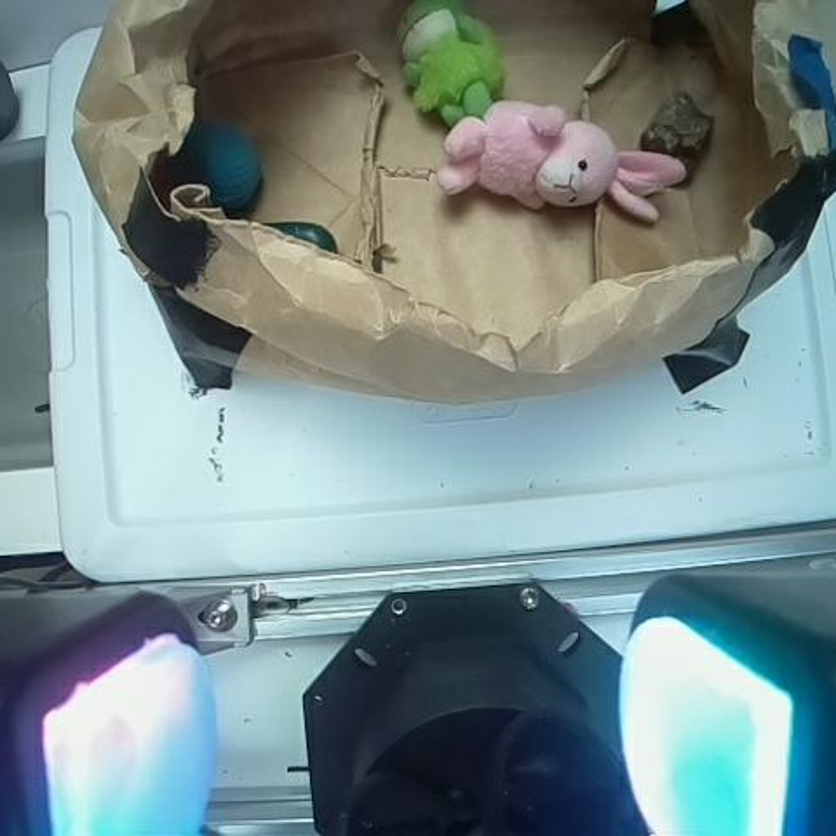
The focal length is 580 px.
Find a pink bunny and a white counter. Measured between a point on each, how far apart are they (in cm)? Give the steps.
Pink bunny: pixel (551, 159), depth ≈ 24.3 cm
White counter: pixel (443, 471), depth ≈ 27.5 cm
Difference in the image plane ≈ 14.3 cm
Depth difference = 27.5 - 24.3 = 3.2 cm
Distance = √(difference in the image plane² + depth difference²) = √(14.3² + 3.2²) = 14.7 cm
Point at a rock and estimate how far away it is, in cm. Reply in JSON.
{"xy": [680, 124], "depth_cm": 25.6}
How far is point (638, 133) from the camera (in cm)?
27.9
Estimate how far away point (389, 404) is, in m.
0.278
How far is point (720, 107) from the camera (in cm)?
26.8
